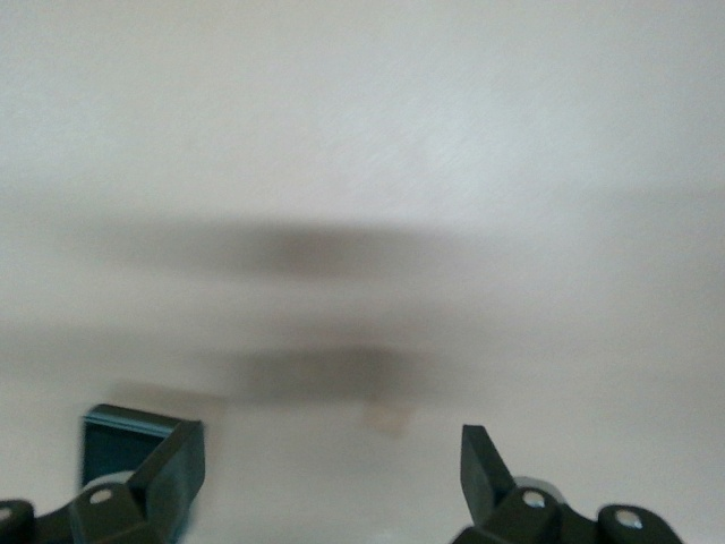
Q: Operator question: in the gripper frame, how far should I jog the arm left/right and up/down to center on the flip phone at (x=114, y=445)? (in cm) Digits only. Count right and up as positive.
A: -14.5, -6.0
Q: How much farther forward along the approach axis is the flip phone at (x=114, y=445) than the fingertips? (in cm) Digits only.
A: 10.2
